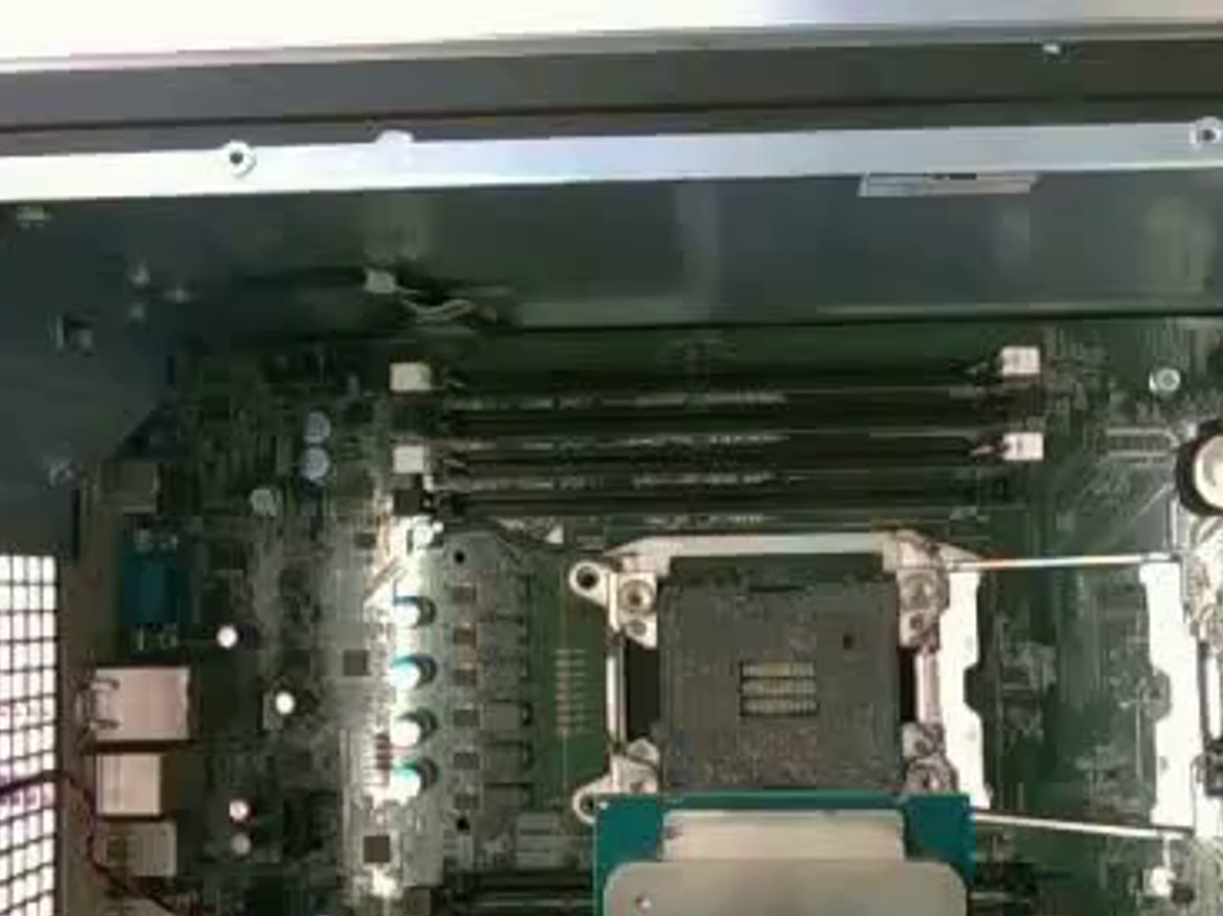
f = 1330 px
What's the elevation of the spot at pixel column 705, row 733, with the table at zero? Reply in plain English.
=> The spot at pixel column 705, row 733 is 0.019 meters above the table.
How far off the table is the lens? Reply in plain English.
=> The lens's height over the table is 0.349 meters.
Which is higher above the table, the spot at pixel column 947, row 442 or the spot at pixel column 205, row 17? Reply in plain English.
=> Of the spot at pixel column 947, row 442 and the spot at pixel column 205, row 17, the spot at pixel column 947, row 442 is higher.
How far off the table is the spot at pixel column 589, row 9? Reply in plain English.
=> The spot at pixel column 589, row 9 is 0.000 meters above the table.
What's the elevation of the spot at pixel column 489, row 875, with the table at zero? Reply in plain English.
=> Measured up from the table, the spot at pixel column 489, row 875 is at 0.018 meters.
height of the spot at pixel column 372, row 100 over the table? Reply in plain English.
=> The spot at pixel column 372, row 100 is 0.169 meters above the table.
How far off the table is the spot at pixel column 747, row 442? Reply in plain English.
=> Relative to the table, the height of the spot at pixel column 747, row 442 is 0.020 meters.
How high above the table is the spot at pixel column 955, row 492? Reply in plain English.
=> Relative to the table, the height of the spot at pixel column 955, row 492 is 0.020 meters.
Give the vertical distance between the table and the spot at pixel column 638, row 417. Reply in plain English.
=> Relative to the table, the height of the spot at pixel column 638, row 417 is 0.020 meters.
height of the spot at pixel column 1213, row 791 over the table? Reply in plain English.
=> Relative to the table, the height of the spot at pixel column 1213, row 791 is 0.016 meters.
